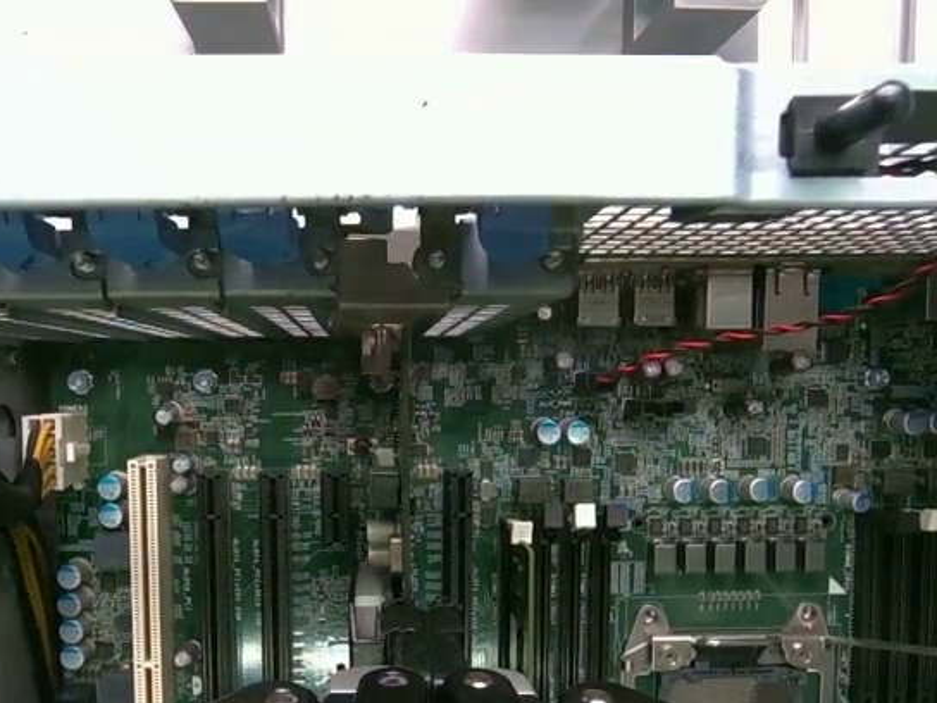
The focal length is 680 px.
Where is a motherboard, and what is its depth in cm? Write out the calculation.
Location: (651, 529)
Endpoints: (59, 504), (875, 534)
Apparent size = sqrt((875 - 59)^2 + (534 - 504)^2) = 817 px
Actual size ≈ 27.7 cm
Distance = focal length * actual size / apparent size = 680 * 27.7 / 817 = 23.1 cm
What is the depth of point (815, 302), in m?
0.200
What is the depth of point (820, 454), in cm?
23.2
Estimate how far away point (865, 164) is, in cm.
8.0
